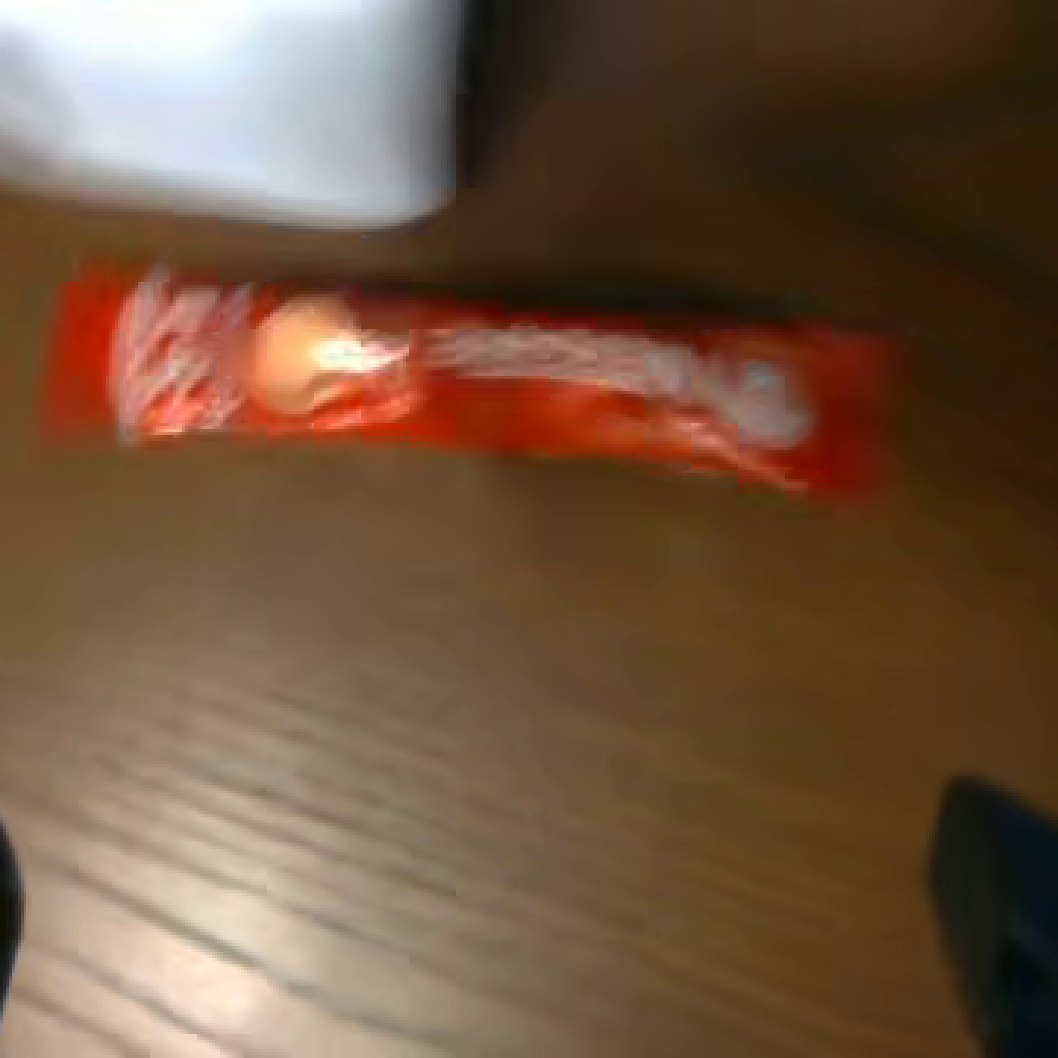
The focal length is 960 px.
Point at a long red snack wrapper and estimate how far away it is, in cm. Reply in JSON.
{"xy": [471, 386], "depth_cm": 18.6}
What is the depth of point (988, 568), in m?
0.182
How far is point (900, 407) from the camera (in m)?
0.181
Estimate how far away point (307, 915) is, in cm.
19.7
